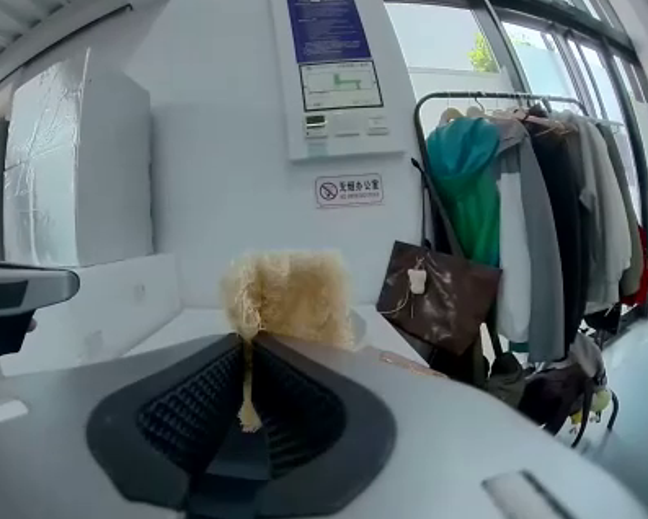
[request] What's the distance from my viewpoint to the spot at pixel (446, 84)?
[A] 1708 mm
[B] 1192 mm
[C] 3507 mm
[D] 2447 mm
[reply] B
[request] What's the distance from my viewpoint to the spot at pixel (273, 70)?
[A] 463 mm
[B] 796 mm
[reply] B
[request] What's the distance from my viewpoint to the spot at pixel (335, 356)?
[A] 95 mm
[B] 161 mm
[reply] A
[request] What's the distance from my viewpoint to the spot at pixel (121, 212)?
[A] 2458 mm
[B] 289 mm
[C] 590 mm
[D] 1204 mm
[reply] C
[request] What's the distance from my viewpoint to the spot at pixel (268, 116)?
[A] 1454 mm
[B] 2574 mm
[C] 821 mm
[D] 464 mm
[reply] C
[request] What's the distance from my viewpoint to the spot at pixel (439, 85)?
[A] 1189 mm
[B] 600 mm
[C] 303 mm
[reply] A
